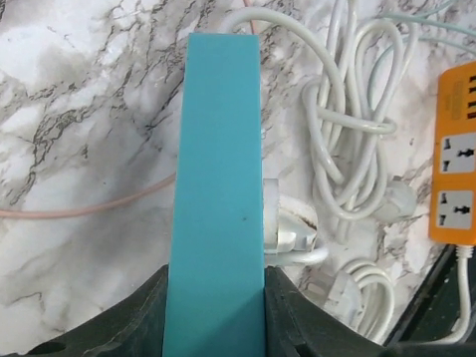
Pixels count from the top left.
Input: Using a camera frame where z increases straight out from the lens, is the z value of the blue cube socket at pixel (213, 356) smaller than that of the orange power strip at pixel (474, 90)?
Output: yes
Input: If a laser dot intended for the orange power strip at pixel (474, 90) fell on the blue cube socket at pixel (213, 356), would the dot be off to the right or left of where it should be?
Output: left
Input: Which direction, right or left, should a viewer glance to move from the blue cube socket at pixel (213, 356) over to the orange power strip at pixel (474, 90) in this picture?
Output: right
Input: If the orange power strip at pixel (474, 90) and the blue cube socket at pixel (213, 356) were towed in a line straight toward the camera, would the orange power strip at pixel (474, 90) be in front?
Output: no
